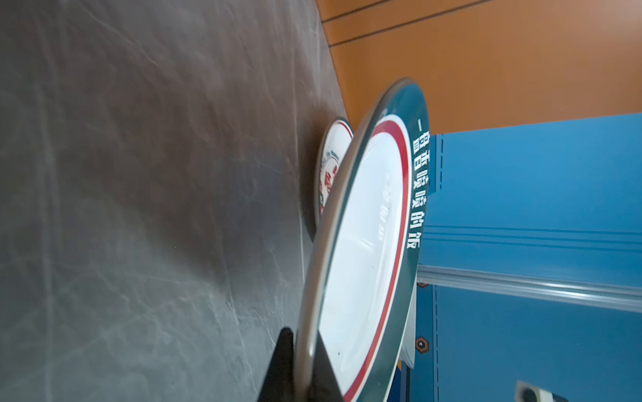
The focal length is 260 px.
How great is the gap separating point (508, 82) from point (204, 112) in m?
0.456

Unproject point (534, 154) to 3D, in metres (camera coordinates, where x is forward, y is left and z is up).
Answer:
(0.509, -0.392, 0.082)

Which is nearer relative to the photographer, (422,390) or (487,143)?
(487,143)

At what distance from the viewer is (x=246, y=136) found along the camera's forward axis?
0.199 m

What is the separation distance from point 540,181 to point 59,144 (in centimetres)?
71.4

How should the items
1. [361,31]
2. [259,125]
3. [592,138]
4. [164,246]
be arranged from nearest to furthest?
[164,246], [259,125], [361,31], [592,138]

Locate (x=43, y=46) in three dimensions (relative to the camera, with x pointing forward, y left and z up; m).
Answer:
(0.088, 0.106, 0.055)

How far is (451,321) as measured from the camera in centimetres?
87.5

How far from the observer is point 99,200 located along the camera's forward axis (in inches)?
4.18

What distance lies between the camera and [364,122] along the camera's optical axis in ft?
0.318

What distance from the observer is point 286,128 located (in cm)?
25.8

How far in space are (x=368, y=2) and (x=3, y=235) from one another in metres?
0.428

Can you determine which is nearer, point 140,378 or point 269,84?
point 140,378

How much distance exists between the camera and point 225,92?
0.177 meters

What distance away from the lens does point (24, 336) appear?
0.085 meters

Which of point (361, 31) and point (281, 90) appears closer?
point (281, 90)

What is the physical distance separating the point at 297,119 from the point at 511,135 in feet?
1.389

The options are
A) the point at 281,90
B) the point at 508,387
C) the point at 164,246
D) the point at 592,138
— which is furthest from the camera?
the point at 508,387

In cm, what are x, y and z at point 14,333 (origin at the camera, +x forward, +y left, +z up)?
(8.2, 10.9, -4.4)

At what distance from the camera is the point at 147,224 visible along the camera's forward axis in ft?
0.413

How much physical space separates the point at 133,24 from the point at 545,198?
0.744 metres

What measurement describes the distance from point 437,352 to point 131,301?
0.936 m
